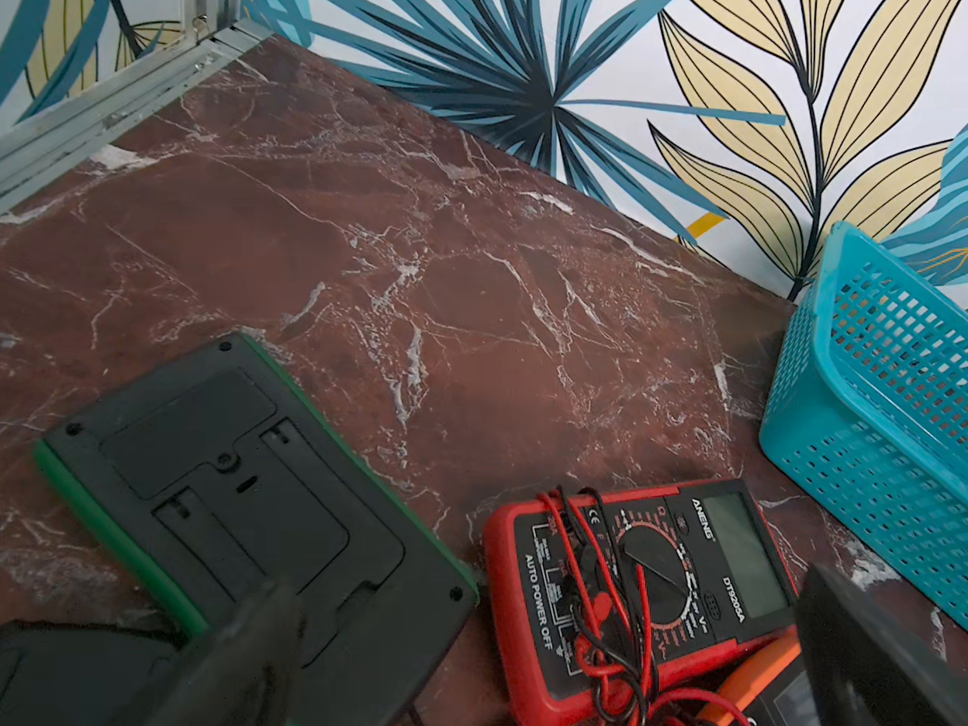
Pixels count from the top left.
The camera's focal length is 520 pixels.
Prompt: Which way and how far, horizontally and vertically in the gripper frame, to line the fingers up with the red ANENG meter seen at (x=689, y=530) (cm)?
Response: Aligning the claw with the red ANENG meter seen at (x=689, y=530) in the gripper's own frame takes 7.9 centimeters to the right and 15.6 centimeters down.

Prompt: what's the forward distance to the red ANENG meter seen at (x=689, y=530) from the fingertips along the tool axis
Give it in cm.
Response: Measured along the approach axis, the fingertips are short of the red ANENG meter seen at (x=689, y=530) by 14.6 centimeters.

